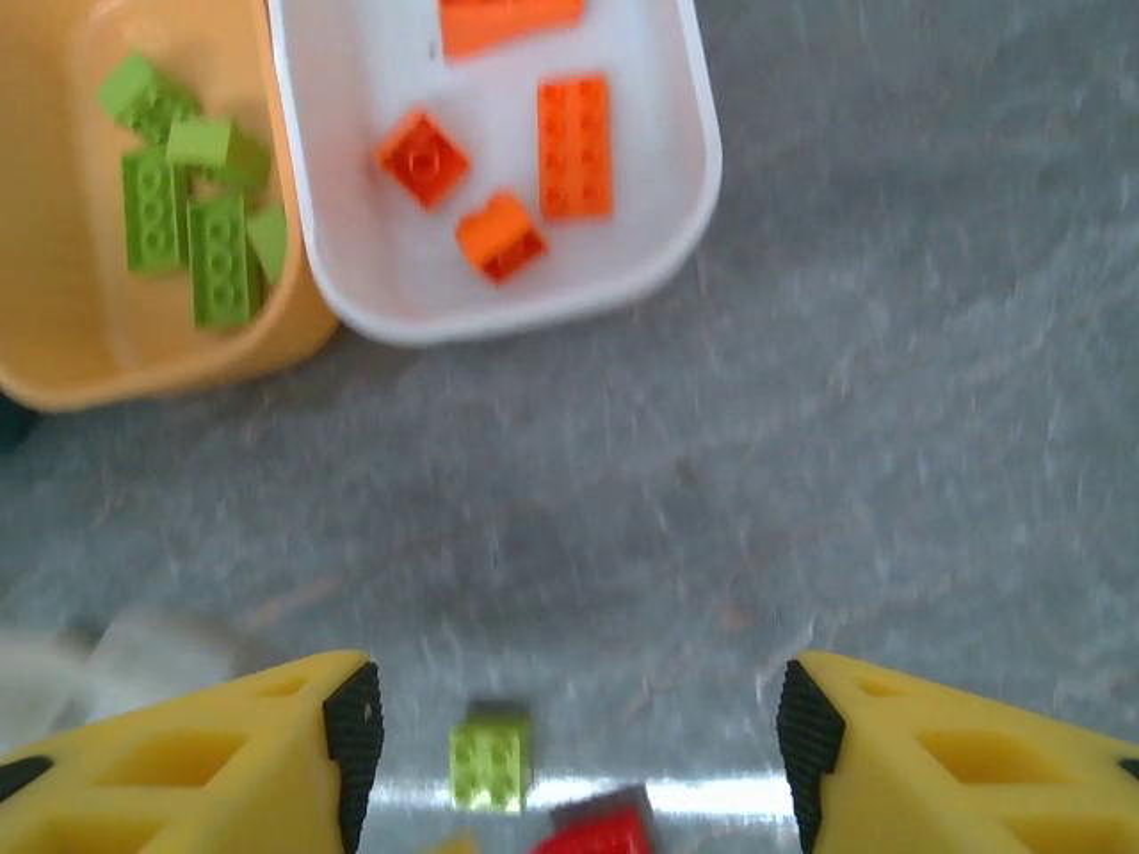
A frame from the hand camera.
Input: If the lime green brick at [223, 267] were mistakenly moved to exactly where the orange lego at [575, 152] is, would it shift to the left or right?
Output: right
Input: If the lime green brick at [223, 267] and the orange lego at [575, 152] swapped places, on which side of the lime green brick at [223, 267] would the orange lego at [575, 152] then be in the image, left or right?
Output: left
